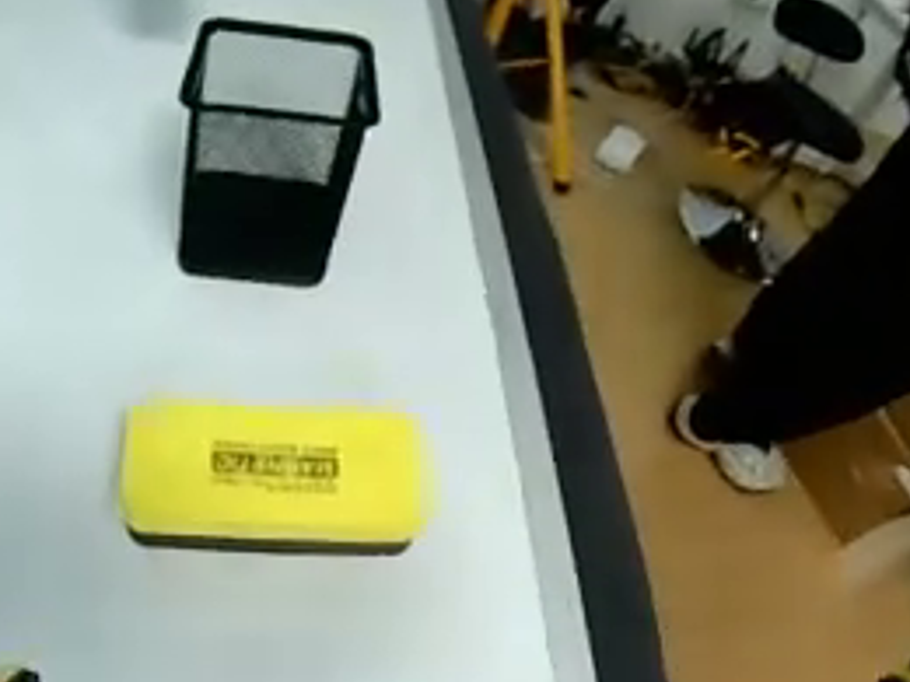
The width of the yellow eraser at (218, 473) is 53 mm.
